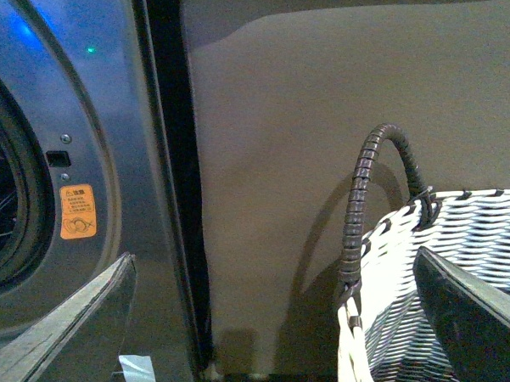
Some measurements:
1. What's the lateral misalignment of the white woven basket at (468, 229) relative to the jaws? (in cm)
Roughly 22.1 centimeters to the right for the white woven basket at (468, 229).
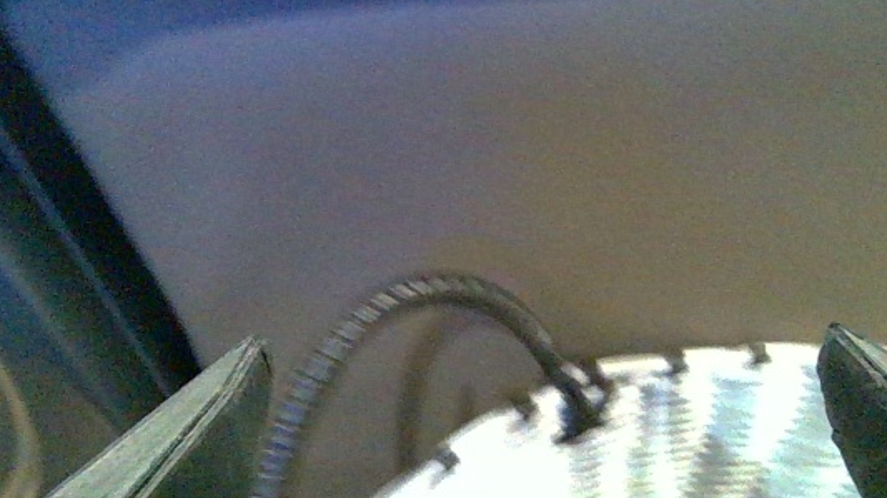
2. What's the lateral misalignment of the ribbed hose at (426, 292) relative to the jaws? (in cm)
Roughly 2.5 centimeters to the left for the ribbed hose at (426, 292).
